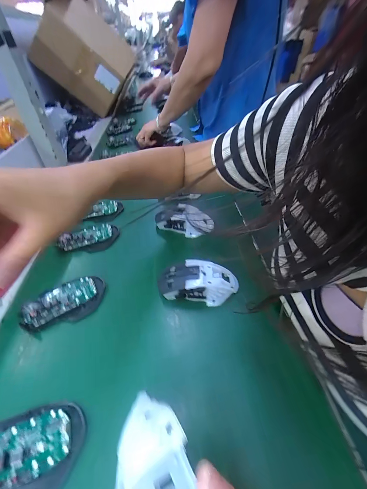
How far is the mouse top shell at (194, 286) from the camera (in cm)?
32.5
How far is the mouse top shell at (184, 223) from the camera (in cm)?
43.7
